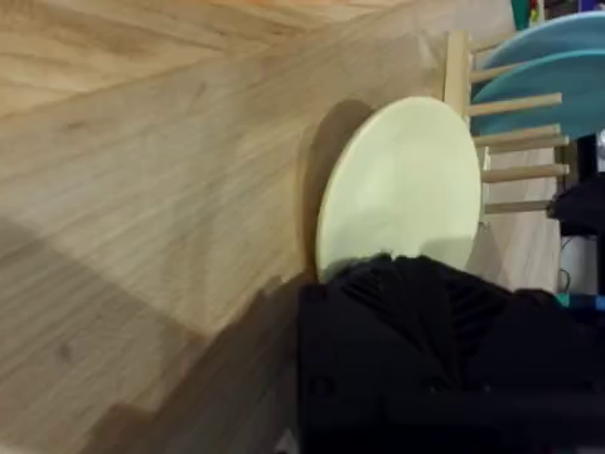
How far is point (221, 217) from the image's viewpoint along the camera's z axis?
0.458 ft

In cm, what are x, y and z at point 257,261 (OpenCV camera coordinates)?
(-1.5, 1.2, 15.4)

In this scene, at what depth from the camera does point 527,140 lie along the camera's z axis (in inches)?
12.49

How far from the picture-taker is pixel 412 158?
20.3 centimetres

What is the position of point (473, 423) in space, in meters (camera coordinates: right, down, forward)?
(0.037, 0.043, 0.102)

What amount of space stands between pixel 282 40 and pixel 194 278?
9.5cm

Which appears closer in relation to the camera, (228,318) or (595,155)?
(228,318)

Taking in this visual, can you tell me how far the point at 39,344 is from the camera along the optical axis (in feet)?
0.306

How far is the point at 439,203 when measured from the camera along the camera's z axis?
21.5 cm

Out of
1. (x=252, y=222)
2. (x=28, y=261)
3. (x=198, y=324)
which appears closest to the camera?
(x=28, y=261)

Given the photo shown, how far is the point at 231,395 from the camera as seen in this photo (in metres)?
0.142

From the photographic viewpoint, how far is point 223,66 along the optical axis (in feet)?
0.466

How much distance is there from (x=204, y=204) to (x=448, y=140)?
12.5 cm

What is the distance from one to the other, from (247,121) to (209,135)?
19 millimetres

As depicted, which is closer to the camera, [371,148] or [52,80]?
[52,80]

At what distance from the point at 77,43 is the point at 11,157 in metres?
0.031

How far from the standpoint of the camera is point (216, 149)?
138 mm

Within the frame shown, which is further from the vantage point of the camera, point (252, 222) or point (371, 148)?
point (371, 148)

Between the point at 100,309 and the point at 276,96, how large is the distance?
0.318 ft

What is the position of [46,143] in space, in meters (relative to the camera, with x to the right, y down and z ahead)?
(-0.054, -0.018, 0.096)

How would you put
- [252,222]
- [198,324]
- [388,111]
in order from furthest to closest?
1. [388,111]
2. [252,222]
3. [198,324]

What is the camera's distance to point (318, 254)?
0.586 ft

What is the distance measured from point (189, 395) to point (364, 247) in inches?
3.84
